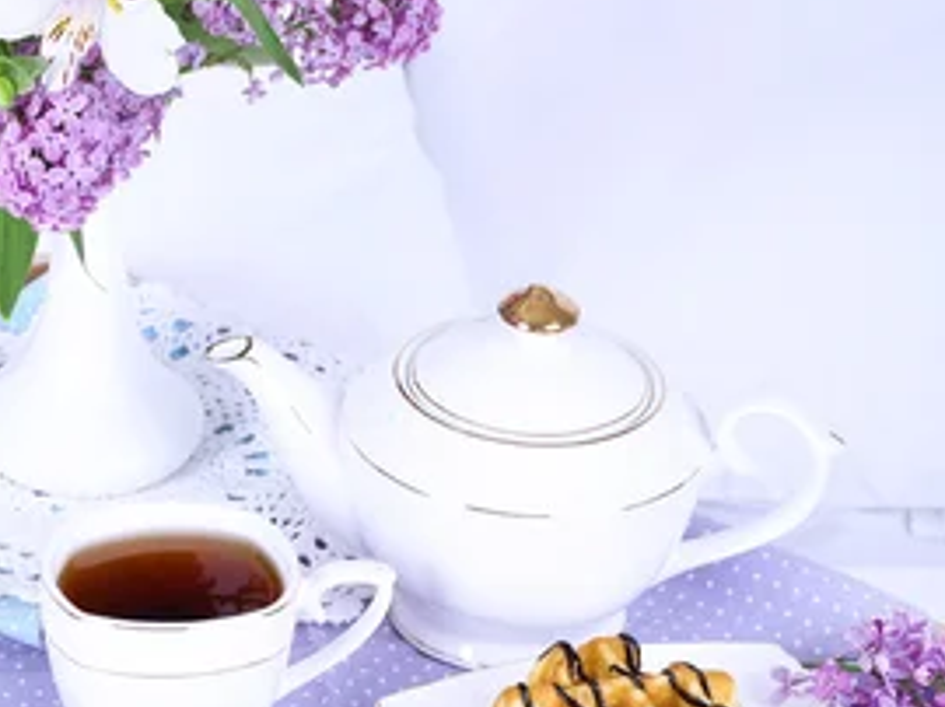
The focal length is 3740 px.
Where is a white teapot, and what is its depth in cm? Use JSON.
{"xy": [512, 474], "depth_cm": 122.8}
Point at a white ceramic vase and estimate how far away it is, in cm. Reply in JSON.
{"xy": [85, 386], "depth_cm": 134.9}
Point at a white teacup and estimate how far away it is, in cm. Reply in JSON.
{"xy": [194, 656], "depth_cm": 118.4}
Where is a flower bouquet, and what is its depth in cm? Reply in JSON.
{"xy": [92, 26], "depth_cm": 119.9}
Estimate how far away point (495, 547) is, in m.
1.236
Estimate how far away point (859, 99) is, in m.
1.619
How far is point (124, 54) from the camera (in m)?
1.191
